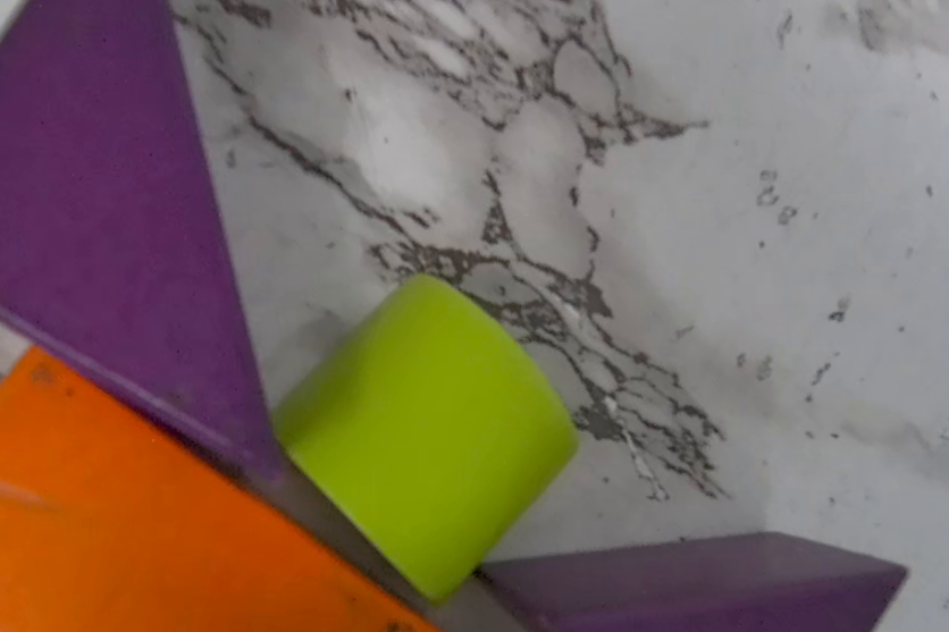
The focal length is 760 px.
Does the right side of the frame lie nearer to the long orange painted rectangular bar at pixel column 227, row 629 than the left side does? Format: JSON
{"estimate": "no"}
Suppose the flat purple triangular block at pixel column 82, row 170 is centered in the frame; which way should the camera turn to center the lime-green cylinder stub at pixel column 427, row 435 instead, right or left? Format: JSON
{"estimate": "right"}
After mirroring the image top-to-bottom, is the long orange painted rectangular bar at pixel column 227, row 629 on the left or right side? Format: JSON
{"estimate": "left"}
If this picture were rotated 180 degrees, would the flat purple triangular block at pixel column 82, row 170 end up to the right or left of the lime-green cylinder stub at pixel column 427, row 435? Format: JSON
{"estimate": "right"}
